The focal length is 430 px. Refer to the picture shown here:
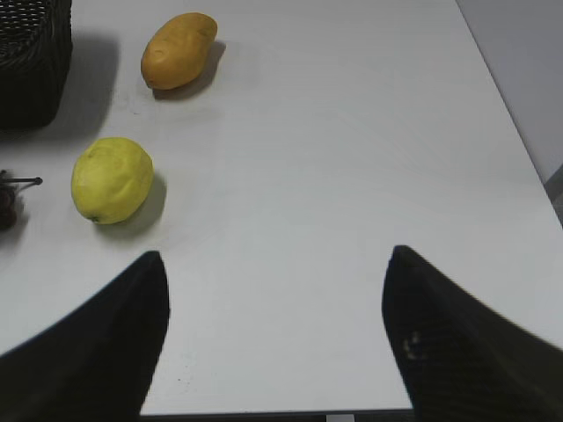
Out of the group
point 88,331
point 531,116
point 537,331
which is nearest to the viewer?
point 88,331

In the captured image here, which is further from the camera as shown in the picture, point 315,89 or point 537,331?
point 315,89

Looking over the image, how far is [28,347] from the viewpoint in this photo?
0.244 ft

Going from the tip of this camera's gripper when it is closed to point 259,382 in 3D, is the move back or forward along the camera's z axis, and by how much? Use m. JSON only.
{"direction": "forward", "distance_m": 0.192}

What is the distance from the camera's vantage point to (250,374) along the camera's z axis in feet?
1.04

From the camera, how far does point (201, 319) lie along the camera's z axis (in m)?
0.34

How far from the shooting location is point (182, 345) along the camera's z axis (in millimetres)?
328

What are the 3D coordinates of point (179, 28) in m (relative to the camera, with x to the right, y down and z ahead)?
(-0.112, -0.178, 0.465)

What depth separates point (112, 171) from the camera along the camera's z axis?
0.34 m

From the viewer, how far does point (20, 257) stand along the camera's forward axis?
36.7cm

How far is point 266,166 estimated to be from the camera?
42.6cm

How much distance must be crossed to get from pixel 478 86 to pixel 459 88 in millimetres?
22

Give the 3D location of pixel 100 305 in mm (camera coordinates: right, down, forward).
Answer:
(-37, 22, 88)

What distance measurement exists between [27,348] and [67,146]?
1.366ft

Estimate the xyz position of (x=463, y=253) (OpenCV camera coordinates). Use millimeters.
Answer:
(153, 50, 369)

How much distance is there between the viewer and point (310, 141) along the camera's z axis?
1.460 ft

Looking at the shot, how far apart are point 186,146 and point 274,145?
0.299 feet

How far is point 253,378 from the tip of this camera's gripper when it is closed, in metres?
0.22

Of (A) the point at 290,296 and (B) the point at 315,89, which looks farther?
(B) the point at 315,89

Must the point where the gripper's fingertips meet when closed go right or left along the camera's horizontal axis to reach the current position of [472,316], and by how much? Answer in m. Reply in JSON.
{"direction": "right", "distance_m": 0.038}

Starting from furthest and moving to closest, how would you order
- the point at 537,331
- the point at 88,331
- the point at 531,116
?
the point at 531,116 → the point at 537,331 → the point at 88,331

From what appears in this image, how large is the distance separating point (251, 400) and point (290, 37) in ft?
1.38

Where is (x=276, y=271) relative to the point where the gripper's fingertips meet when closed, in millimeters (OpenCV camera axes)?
(-5, 39, 241)

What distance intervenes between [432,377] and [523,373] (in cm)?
2.9

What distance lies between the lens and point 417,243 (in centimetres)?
37.6

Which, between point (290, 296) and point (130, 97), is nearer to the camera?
point (290, 296)

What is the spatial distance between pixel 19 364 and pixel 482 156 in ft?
1.44
